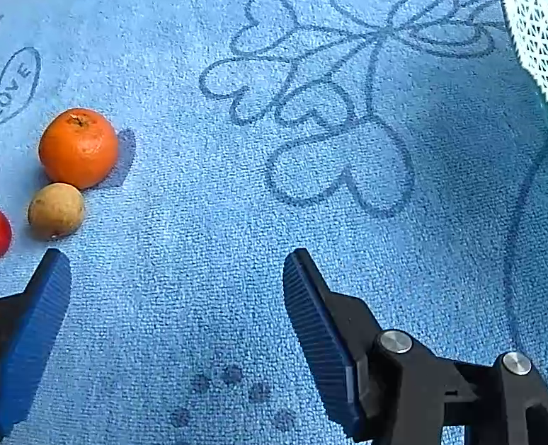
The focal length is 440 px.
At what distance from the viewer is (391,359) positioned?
3.16 inches

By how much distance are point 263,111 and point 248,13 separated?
0.08m

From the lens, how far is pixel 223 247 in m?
0.17

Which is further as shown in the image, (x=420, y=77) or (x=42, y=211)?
(x=420, y=77)

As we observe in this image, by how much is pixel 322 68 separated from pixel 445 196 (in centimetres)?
9.0

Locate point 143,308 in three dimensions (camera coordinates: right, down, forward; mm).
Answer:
(-49, 34, 161)

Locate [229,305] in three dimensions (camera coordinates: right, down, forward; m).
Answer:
(-0.016, 0.030, 0.158)

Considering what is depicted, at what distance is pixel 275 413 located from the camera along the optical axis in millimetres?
135

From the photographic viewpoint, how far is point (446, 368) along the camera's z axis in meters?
0.08

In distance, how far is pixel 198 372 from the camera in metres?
0.15

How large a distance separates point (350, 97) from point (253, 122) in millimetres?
47

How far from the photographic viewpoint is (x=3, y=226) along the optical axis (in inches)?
6.89

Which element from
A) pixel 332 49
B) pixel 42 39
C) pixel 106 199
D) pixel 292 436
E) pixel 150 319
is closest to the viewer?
pixel 292 436

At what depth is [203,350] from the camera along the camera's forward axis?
0.15 metres

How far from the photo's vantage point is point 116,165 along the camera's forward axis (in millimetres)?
200

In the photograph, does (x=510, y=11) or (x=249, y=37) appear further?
(x=249, y=37)

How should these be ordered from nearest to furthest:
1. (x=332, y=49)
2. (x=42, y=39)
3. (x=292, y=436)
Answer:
1. (x=292, y=436)
2. (x=332, y=49)
3. (x=42, y=39)

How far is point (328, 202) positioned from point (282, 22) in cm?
12.1

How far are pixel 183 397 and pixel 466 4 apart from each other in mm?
243

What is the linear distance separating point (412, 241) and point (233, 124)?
0.10 m

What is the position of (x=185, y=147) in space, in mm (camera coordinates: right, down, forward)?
(-41, -35, 199)

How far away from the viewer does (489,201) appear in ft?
0.52

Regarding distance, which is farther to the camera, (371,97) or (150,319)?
(371,97)
